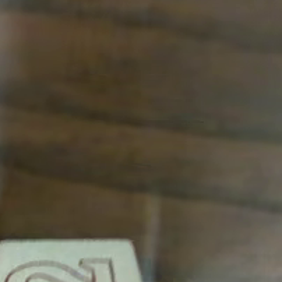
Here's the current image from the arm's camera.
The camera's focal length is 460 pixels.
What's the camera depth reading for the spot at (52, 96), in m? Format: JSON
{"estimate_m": 0.087}
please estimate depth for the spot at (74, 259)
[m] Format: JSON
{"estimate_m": 0.090}
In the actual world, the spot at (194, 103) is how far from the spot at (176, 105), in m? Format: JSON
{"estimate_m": 0.004}
